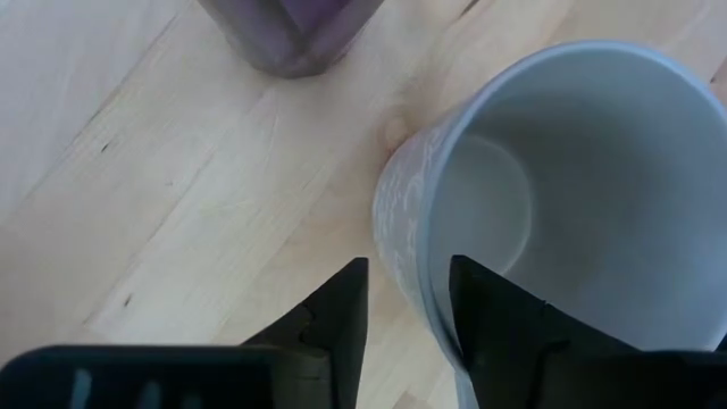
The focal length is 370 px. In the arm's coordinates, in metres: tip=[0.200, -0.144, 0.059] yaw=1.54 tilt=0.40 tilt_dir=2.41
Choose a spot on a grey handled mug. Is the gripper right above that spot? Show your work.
Grey handled mug: pixel (559, 183)
Where the gripper would land: (349, 241)
Error right in the picture: about 0.091 m
Error up in the picture: about 0.027 m
Picture right, in the arm's axes = (cos(yaw), sin(yaw)) = (cos(1.54), sin(1.54)) = (0.031, 1.000)
Picture up, in the arm's axes = (-sin(yaw), cos(yaw)) = (-1.000, 0.031)
Move = error right * picture right + error up * picture up = 0.091 * (0.031, 1.000) + 0.027 * (-1.000, 0.031) = (-0.024, 0.092) m
New position = tip + move = (0.200, -0.144) + (-0.024, 0.092) = (0.176, -0.052) m
Distance to move = sqrt((-0.024)^2 + 0.092^2) = 0.095 m
Lined up (within 0.02 m)? 0.095 >= 0.02, so no
